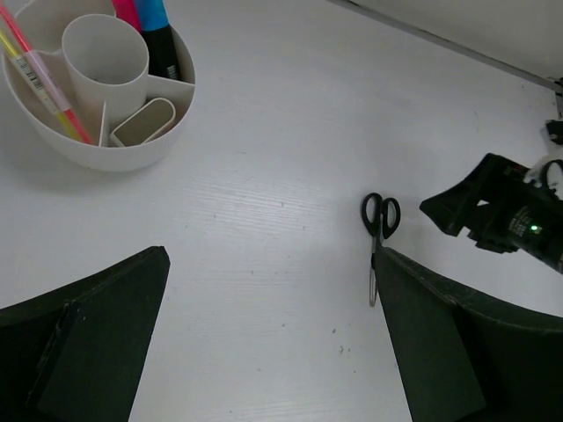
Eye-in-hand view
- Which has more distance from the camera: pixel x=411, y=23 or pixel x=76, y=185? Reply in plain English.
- I'd go with pixel x=411, y=23.
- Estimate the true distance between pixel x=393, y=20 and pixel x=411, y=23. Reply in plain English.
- It's about 43 millimeters.
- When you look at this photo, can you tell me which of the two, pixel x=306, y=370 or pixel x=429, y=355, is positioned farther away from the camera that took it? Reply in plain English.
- Pixel x=306, y=370, I'd say.
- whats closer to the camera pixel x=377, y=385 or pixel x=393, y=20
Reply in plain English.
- Pixel x=377, y=385 is closer.
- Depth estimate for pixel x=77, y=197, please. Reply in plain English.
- About 348 millimeters from the camera.
